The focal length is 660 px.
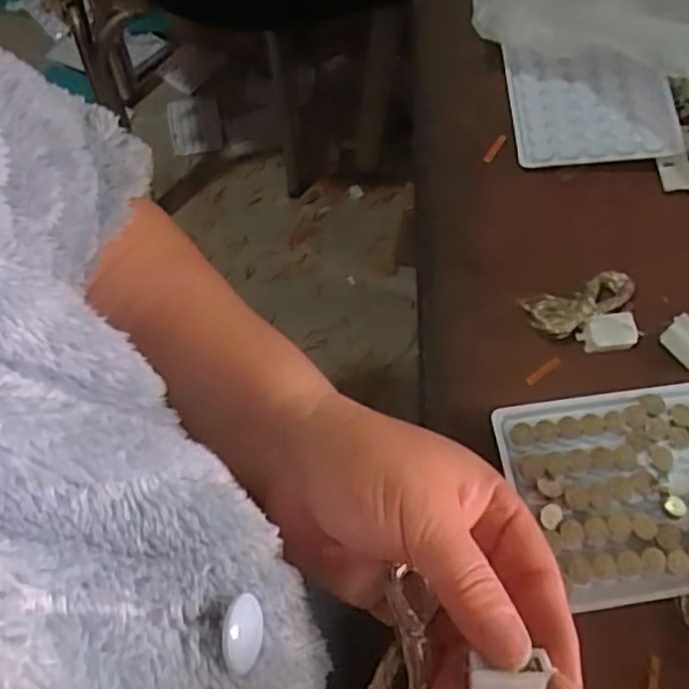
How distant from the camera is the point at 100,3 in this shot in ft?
2.587

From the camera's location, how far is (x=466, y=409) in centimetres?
33.3

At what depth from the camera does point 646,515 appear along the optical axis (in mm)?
312

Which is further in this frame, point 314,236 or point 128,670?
point 314,236

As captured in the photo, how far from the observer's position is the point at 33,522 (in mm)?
176

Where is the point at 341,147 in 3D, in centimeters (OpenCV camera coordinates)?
(-0.6, -39.7, 131.8)

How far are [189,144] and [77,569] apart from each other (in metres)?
1.191

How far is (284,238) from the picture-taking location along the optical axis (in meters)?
1.203

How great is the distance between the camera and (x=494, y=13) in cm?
36.6

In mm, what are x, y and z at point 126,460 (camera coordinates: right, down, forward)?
(-61, 32, 186)

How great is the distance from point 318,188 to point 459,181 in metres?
0.883

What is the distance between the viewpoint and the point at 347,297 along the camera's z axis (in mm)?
1184

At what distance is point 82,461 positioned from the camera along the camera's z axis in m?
0.176

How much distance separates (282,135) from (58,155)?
3.658ft

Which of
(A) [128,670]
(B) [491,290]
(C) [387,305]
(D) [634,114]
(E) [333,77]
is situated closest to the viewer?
(A) [128,670]

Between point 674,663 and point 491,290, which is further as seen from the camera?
point 491,290

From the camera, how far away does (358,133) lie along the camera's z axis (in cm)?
131.1

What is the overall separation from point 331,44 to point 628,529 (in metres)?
1.182

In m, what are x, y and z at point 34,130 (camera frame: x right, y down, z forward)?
(-0.116, -0.080, 0.246)

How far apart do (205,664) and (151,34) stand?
1360 millimetres

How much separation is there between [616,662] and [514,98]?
316 millimetres

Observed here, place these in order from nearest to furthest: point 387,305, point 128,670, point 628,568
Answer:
point 128,670 → point 628,568 → point 387,305

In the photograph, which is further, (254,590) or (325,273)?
(325,273)
